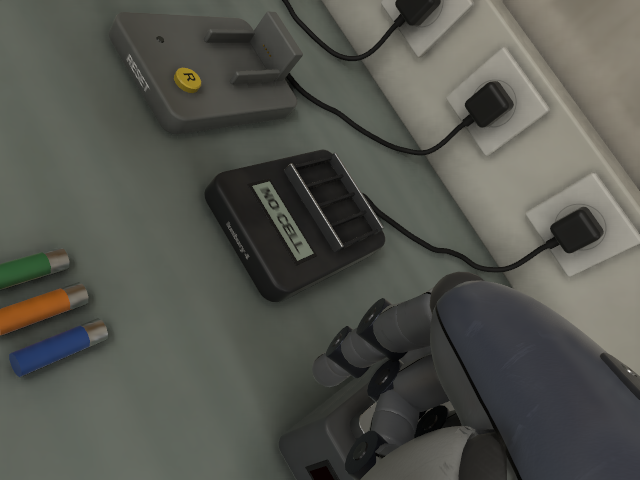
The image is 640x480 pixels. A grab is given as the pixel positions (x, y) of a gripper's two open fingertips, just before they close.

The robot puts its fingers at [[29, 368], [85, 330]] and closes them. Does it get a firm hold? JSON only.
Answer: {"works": false, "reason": "too_narrow"}

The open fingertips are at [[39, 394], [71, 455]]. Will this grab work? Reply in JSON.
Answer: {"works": false, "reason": "misses"}

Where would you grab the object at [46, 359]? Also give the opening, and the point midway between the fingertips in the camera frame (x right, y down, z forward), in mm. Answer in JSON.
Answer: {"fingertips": [[44, 320], [73, 377]], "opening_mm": 37, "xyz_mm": [-148, 62, 303]}

